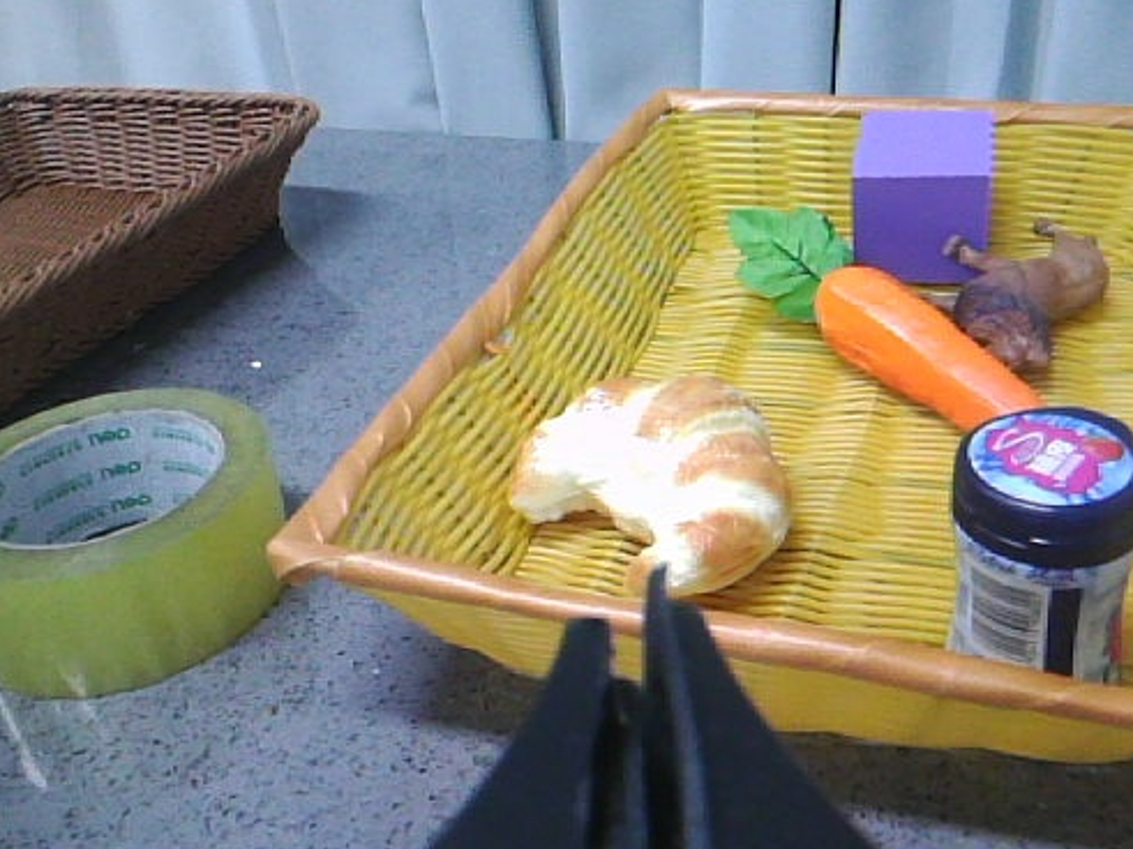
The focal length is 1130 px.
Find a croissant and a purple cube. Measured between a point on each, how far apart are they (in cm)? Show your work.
Croissant: pixel (672, 455), depth ≈ 37.0 cm
Purple cube: pixel (924, 160), depth ≈ 51.1 cm
Difference in the image plane ≈ 17.2 cm
Depth difference = 51.1 - 37.0 = 14.1 cm
Straight-line distance = √(difference in the image plane² + depth difference²) = √(17.2² + 14.1²) = 22.2 cm
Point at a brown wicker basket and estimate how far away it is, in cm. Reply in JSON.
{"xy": [51, 213], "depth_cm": 69.3}
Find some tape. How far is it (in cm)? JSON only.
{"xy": [132, 552], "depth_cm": 34.5}
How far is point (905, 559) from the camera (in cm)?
38.4
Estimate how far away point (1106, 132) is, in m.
0.549
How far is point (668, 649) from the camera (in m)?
0.102
